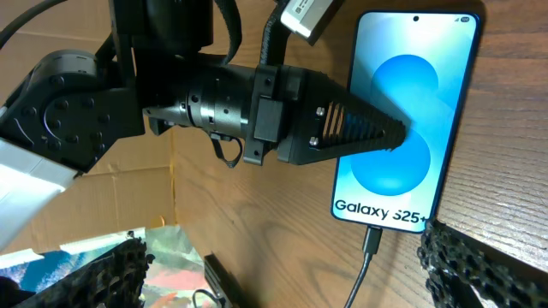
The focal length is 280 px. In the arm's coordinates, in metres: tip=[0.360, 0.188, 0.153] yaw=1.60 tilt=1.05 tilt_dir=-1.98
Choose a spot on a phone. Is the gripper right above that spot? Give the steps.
Phone: at (415, 47)
Where the gripper would land: (480, 199)
Offset right in the picture ≈ -0.033 m
Offset up in the picture ≈ 0.103 m
Picture right, in the arm's axes = (cos(yaw), sin(yaw)) = (cos(1.60), sin(1.60)) = (-0.029, 1.000)
Picture up, in the arm's axes = (-sin(yaw), cos(yaw)) = (-1.000, -0.029)
Move = offset right × picture right + offset up × picture up = -0.033 × (-0.029, 1.000) + 0.103 × (-1.000, -0.029) = (-0.102, -0.036) m
Goal = tip + move = (0.360, 0.188) + (-0.102, -0.036) = (0.258, 0.152) m
Length of the move = √((-0.102)² + (-0.036)²) = 0.108 m
Lined up (within 0.02 m)? 0.108 ≥ 0.02, so no
